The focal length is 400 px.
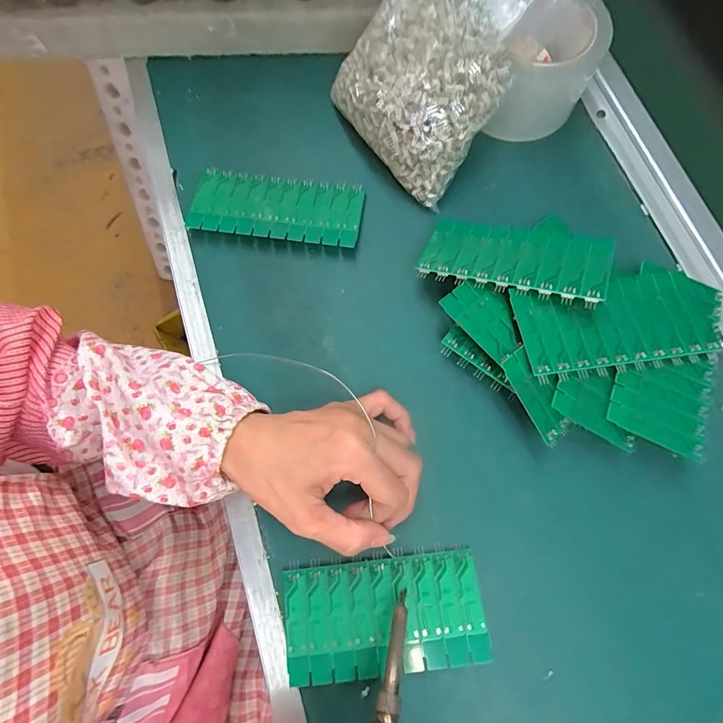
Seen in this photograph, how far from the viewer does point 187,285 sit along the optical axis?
323 millimetres

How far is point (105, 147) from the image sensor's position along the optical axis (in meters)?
1.352

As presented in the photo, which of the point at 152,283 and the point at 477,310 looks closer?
the point at 477,310

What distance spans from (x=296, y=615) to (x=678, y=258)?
389mm

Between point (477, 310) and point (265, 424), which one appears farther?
point (477, 310)

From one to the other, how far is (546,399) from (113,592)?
0.308 metres

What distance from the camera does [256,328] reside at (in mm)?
320

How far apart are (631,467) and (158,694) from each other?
414mm

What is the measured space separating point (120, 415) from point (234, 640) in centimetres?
25.7

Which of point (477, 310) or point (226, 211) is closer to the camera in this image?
point (477, 310)

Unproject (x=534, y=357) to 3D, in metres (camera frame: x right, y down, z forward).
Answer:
(0.111, -0.002, 0.262)

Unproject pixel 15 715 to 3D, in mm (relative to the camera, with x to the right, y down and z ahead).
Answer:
(-155, 159, 178)

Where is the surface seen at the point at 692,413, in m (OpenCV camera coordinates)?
(0.218, 0.034, 0.270)

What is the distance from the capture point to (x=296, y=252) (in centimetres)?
32.8

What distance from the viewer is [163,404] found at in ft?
0.783

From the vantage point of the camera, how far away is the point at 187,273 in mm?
324

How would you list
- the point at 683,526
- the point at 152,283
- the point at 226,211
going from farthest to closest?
the point at 152,283, the point at 226,211, the point at 683,526

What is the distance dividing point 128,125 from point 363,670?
3.559 ft

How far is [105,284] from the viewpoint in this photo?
1.306m

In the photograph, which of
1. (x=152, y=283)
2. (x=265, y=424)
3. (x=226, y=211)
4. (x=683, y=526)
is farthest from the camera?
(x=152, y=283)

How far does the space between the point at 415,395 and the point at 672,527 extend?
19.2 centimetres

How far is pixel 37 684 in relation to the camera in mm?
189

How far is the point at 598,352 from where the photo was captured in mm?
269
